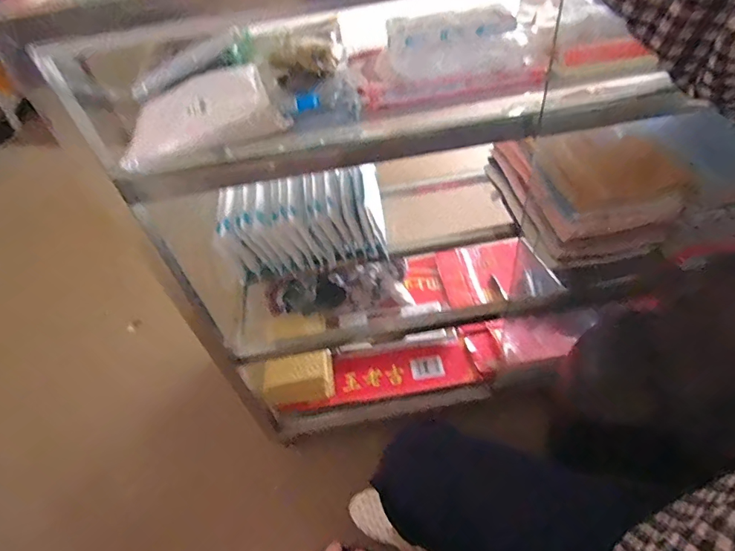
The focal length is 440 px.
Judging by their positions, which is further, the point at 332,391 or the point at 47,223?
the point at 47,223

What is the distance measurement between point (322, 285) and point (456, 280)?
0.342 m

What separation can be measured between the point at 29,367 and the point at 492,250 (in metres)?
1.392

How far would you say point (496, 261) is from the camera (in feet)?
3.794

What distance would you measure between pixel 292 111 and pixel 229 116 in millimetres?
112

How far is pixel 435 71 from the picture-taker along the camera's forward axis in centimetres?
62.1

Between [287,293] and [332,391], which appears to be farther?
[287,293]

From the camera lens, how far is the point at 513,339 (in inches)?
38.58

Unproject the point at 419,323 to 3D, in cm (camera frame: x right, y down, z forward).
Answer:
(9.1, 8.4, 77.4)

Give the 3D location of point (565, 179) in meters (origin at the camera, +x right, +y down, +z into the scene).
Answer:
(0.327, -0.158, 0.729)

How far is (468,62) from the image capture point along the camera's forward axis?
24.41 inches

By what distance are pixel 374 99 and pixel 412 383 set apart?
0.597 metres

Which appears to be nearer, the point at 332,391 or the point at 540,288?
the point at 332,391

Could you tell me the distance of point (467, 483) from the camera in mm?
516

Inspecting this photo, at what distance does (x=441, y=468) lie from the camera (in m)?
0.521

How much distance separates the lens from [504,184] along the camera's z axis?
900mm

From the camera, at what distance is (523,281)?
109.5 cm

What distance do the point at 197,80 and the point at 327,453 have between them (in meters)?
0.783

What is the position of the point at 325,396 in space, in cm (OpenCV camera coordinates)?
(-8.8, 25.9, 94.1)

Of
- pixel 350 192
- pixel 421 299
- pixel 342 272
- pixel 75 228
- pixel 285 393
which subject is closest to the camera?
pixel 350 192

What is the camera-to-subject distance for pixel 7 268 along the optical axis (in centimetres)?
162.0

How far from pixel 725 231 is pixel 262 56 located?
74.1 centimetres

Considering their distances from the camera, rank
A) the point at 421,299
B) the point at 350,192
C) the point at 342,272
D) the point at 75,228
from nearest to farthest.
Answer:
the point at 350,192 → the point at 342,272 → the point at 421,299 → the point at 75,228
